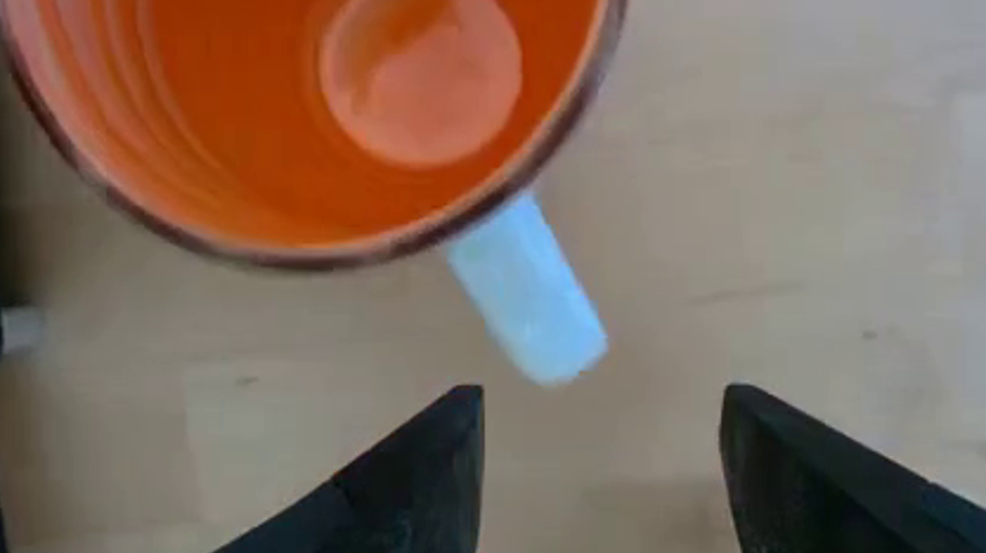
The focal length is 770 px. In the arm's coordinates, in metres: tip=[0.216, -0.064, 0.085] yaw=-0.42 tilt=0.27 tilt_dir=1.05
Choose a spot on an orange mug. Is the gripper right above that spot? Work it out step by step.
Orange mug: at (315, 20)
Going straight down, the gripper lands at: (558, 322)
Offset right in the image ≈ -0.058 m
Offset up in the image ≈ 0.075 m
Image right, in the arm's axes = (cos(yaw), sin(yaw)) = (cos(-0.42), sin(-0.42)) = (0.913, -0.408)
Image up, in the arm's axes = (-sin(yaw), cos(yaw)) = (0.408, 0.913)
Move = offset right · image right + offset up · image up = -0.058 · (0.913, -0.408) + 0.075 · (0.408, 0.913) = (-0.022, 0.092) m
Target = tip + move = (0.216, -0.064) + (-0.022, 0.092) = (0.194, 0.028) m
Distance to move = √((-0.022)² + 0.092²) = 0.095 m
Lined up (within 0.02 m)? 0.095 ≥ 0.02, so no
